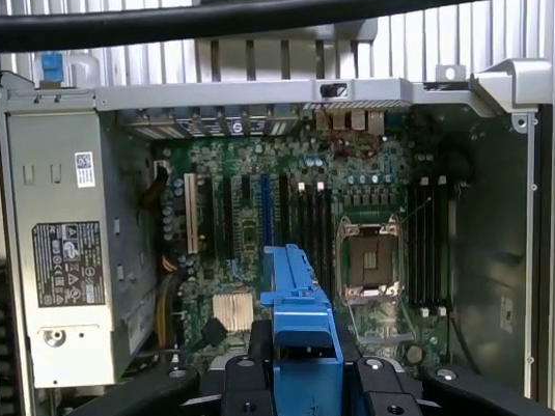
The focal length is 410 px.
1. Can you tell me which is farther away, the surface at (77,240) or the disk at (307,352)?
The surface at (77,240), by depth.
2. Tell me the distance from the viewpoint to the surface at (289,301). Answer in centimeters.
The camera is 13.7 cm from the surface at (289,301).
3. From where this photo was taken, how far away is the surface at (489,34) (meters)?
Roughly 0.484 m.
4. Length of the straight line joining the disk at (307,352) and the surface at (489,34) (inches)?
They're about 19.7 in apart.
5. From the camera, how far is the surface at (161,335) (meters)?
Looks like 0.377 m.
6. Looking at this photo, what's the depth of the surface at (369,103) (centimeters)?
Its depth is about 32.7 cm.
